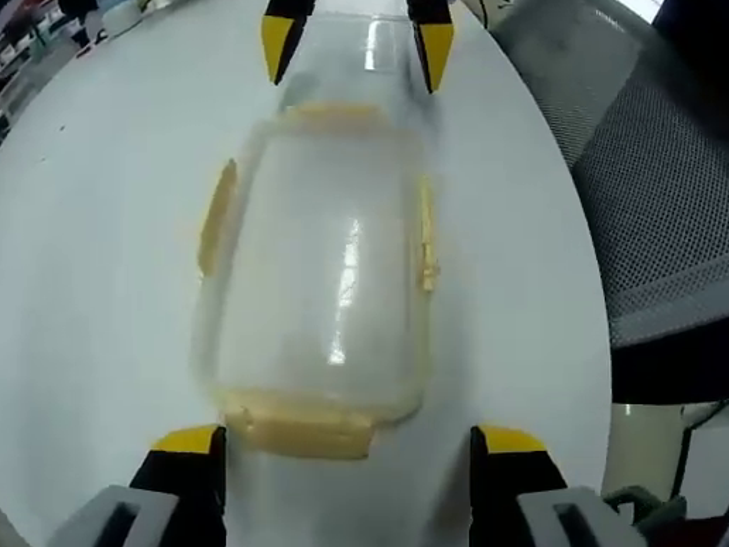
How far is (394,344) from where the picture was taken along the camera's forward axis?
13.0 centimetres

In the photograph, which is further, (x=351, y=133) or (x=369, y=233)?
(x=351, y=133)

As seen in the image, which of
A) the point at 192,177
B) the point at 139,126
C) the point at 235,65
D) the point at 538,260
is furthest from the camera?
the point at 235,65

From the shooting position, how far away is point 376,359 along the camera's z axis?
0.128 metres

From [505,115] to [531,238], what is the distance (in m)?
0.119

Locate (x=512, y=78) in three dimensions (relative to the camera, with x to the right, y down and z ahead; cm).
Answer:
(15.0, -20.2, 23.1)

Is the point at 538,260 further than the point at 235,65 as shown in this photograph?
No

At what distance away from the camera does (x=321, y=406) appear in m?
0.119

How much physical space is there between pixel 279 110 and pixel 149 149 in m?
0.116

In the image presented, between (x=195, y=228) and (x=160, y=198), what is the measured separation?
0.156ft

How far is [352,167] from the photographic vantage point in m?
0.168

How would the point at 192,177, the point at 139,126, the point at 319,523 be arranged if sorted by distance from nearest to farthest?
the point at 319,523, the point at 192,177, the point at 139,126

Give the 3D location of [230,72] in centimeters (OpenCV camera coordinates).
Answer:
(-12.9, -19.8, 22.2)

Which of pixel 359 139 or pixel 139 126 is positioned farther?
pixel 139 126

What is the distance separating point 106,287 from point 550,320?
0.265 m

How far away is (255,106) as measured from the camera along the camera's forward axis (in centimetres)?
19.5

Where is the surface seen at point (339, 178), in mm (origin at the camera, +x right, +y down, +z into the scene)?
(-14, -54, 165)

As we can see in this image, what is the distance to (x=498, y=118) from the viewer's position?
0.644 ft

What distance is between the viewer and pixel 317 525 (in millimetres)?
98

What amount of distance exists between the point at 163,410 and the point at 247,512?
2.60 inches

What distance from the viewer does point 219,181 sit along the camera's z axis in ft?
0.540

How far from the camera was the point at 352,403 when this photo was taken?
0.120 m

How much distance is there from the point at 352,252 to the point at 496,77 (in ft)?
0.800
